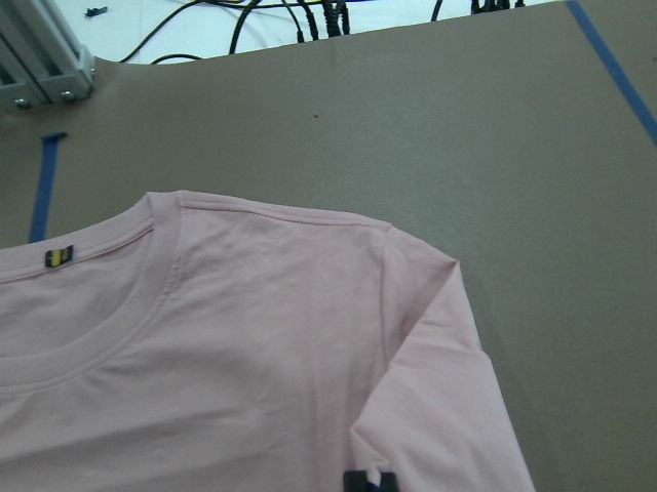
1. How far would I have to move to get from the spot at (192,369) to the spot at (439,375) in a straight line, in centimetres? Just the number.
12.8
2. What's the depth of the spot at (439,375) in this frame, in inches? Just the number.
8.3
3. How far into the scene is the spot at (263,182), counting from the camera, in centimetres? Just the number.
30.8
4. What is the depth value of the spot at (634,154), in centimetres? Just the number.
30.2
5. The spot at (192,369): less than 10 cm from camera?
no
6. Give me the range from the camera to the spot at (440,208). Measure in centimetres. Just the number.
29.0
